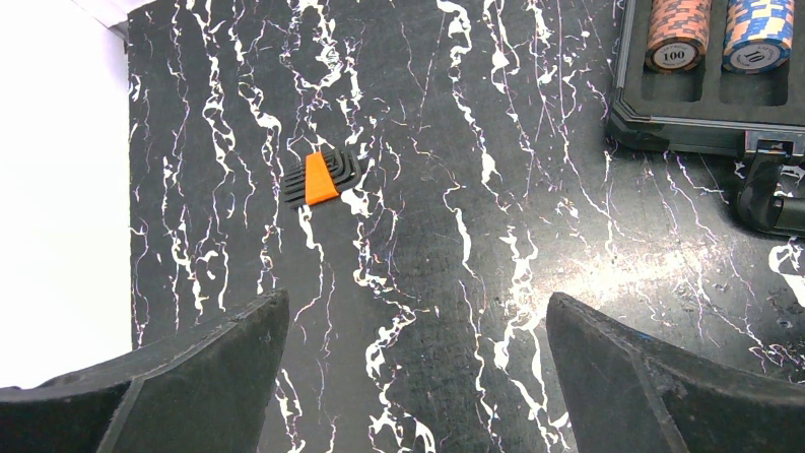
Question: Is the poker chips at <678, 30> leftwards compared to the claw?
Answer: nope

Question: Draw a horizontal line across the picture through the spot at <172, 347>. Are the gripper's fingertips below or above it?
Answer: above

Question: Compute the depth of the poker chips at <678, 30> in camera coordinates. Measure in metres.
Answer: 0.310

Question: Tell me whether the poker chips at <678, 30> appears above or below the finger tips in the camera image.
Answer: above

